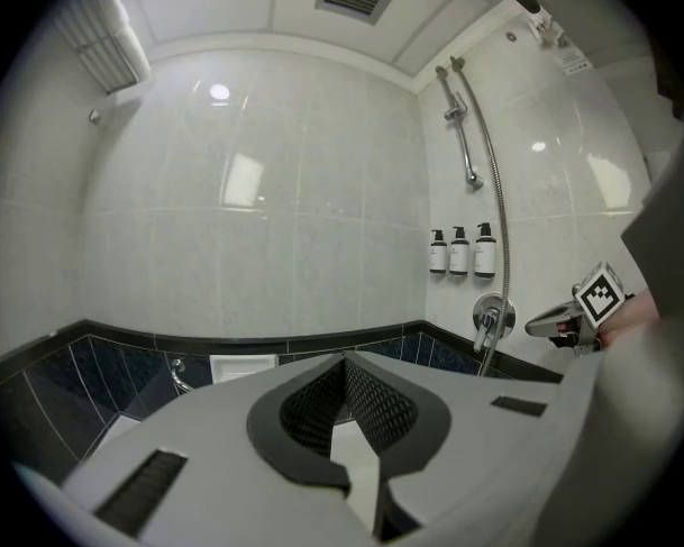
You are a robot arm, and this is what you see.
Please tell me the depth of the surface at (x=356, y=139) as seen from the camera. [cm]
around 54.0 cm
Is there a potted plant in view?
No, there isn't one.
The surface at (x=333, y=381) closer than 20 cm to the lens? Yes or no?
yes
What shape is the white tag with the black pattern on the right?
The tag is square, tilted so that it looks like a diamond.
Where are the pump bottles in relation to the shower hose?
The pump bottles are on the wall just to the left of the shower hose.
